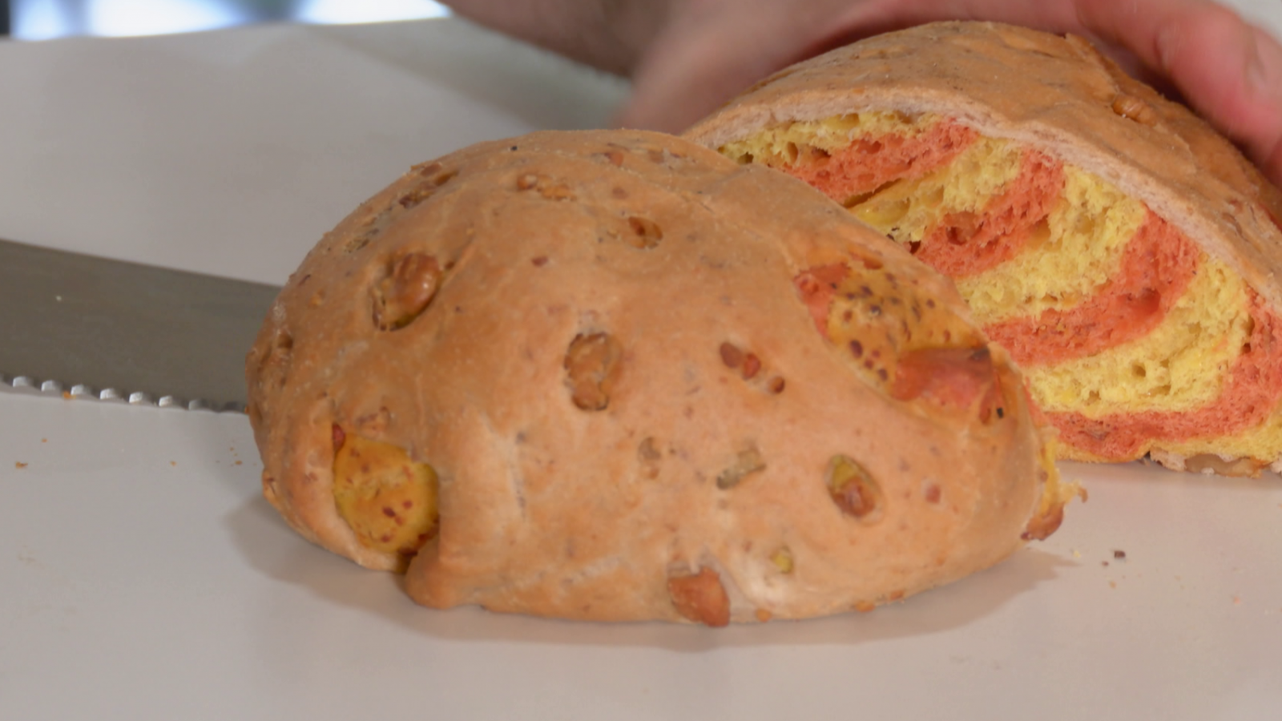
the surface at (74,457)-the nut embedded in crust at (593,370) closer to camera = The nut embedded in crust at (593,370)
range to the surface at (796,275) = 376 millimeters
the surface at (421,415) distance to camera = 365 millimeters
